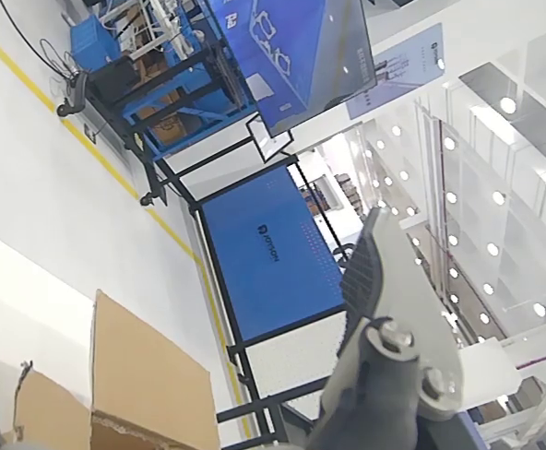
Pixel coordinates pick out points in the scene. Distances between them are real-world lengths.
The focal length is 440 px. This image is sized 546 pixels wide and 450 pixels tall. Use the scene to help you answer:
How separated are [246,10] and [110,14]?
127.5 cm

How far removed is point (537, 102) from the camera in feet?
16.54

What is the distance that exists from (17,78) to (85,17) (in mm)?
1835

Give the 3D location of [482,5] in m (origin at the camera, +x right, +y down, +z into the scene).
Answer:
(1.624, -1.709, 3.754)

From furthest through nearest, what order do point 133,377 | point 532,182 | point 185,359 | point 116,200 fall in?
point 532,182 → point 116,200 → point 185,359 → point 133,377

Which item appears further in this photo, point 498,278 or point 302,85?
point 498,278

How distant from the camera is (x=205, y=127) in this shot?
3650 millimetres

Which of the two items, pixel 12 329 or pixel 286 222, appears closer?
pixel 12 329

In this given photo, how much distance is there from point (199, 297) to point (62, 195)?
62.87 inches

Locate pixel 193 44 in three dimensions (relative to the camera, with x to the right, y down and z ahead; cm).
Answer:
(-53.6, -127.0, 300.9)

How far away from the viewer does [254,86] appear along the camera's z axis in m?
2.86

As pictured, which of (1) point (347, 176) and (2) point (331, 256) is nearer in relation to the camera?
(2) point (331, 256)

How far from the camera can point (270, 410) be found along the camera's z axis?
1.12 metres

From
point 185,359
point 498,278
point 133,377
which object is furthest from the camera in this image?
point 498,278

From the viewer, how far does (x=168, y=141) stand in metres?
3.62

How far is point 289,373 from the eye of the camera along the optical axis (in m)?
3.32

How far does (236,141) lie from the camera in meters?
3.82

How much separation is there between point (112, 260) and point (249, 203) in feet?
6.55

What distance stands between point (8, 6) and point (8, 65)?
56.0cm

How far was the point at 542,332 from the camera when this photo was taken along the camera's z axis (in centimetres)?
572.0

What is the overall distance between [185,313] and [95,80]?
1640mm

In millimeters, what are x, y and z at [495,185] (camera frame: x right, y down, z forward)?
(2460, -456, 5653)

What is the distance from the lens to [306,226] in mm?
3836
